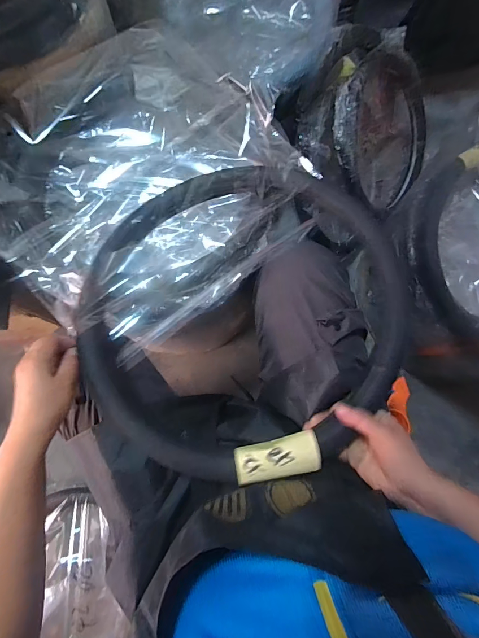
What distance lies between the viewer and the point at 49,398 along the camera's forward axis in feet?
1.140

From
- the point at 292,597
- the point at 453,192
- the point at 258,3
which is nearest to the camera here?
the point at 292,597

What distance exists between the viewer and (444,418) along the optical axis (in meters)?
0.866

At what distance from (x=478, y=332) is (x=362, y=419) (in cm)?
46.2

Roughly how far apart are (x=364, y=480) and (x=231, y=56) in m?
0.794

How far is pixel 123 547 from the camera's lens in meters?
0.390

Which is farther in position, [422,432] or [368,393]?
[422,432]

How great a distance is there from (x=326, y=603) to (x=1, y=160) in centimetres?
65.1

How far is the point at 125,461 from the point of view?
0.412m

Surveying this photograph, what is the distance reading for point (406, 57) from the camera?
0.792m

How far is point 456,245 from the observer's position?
2.226 ft

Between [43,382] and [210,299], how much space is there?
9.14 inches

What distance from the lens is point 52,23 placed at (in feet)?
1.658

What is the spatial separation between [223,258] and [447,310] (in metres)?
0.435

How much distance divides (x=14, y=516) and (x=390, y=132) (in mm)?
1071

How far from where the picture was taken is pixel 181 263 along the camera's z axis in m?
0.484

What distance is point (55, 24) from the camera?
1.671ft

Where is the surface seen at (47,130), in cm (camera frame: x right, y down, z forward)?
(-30.4, -29.8, 53.4)

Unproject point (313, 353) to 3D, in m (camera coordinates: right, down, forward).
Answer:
(0.093, 0.043, 0.421)

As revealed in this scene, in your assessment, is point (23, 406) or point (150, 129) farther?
point (150, 129)

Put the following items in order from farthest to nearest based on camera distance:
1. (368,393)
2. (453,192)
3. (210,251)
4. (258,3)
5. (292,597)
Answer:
(258,3) → (453,192) → (210,251) → (368,393) → (292,597)

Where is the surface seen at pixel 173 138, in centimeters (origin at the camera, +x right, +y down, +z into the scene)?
(-11.4, -31.2, 58.3)

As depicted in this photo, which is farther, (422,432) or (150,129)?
(422,432)
